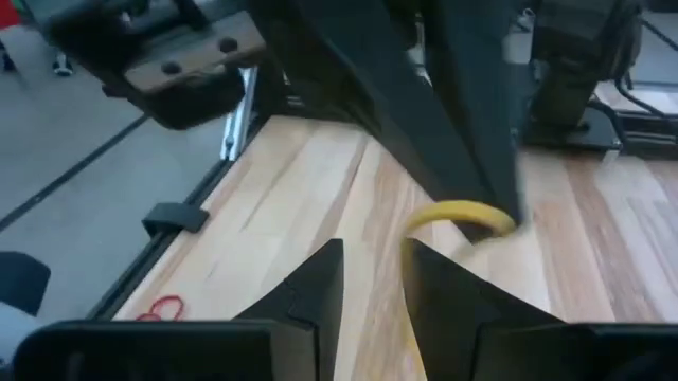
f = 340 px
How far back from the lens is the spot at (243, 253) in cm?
approx. 30 cm
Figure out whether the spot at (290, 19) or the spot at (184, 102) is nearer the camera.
the spot at (290, 19)
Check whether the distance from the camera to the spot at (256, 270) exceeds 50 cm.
no
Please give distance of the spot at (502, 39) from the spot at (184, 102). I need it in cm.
approx. 11 cm
